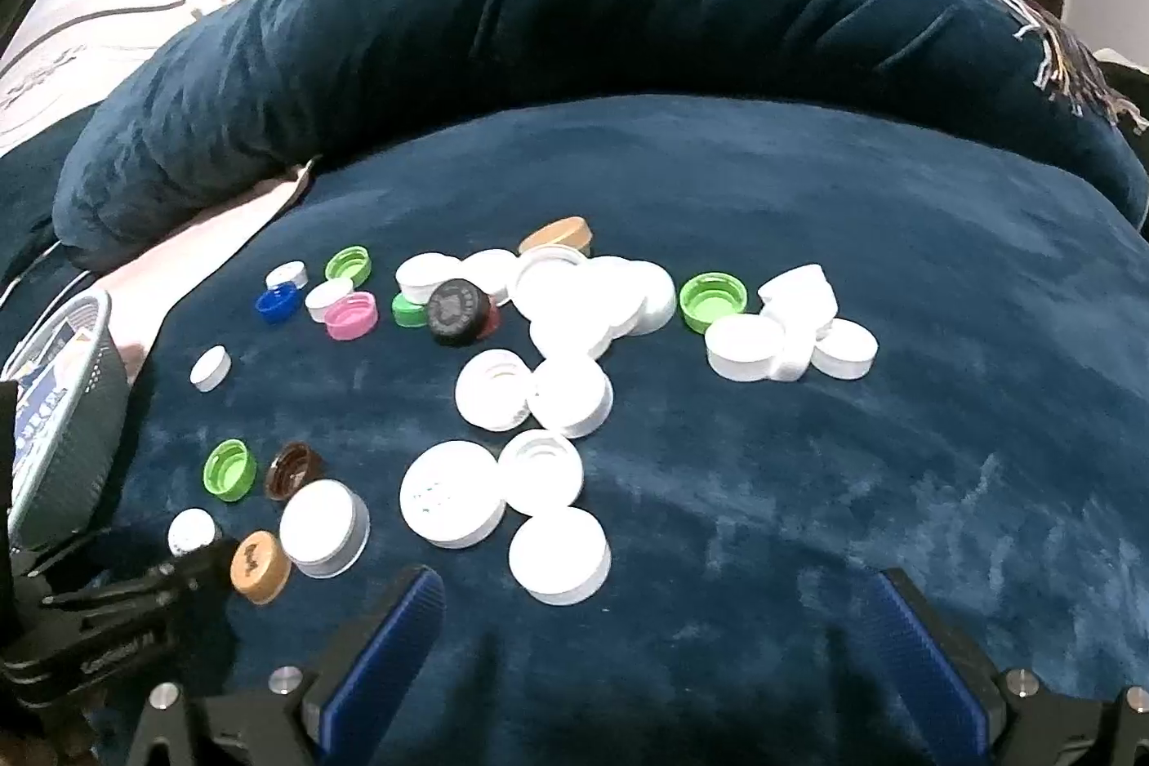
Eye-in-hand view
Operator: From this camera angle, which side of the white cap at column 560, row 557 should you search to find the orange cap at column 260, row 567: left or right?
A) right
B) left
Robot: B
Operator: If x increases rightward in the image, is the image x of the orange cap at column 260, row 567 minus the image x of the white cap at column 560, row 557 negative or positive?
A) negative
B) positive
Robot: A
